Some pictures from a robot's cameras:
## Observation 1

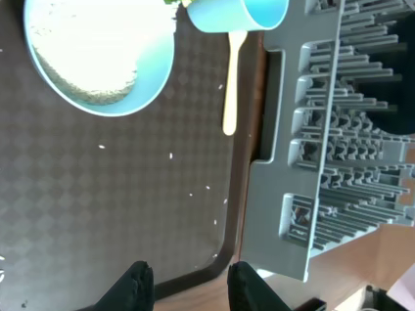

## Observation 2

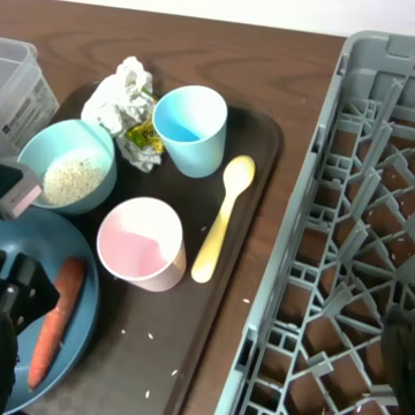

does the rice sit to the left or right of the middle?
Left.

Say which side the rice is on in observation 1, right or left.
Left.

